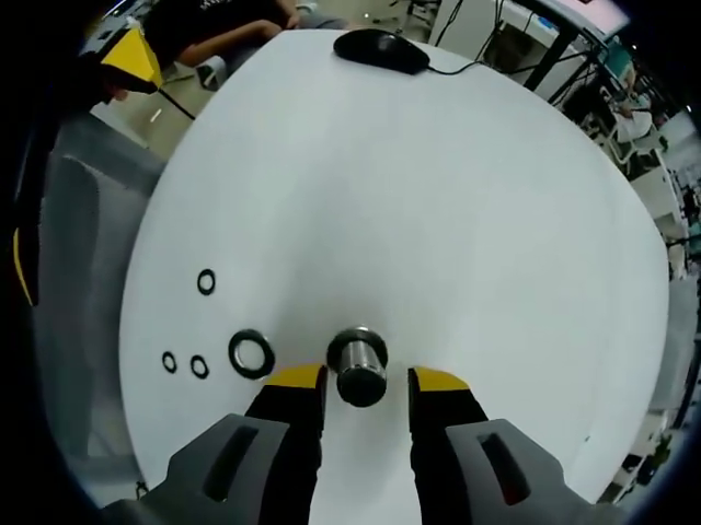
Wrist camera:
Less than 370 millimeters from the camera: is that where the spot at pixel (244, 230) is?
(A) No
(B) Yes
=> (B) Yes
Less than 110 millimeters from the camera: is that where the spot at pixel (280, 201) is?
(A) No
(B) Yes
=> (A) No
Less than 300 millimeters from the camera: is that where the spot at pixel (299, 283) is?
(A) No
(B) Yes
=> (B) Yes
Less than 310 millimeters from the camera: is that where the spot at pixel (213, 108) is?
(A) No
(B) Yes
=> (B) Yes
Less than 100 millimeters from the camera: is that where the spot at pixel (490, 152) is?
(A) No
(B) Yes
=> (A) No
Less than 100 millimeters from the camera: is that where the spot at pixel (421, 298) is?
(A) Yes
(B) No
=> (B) No
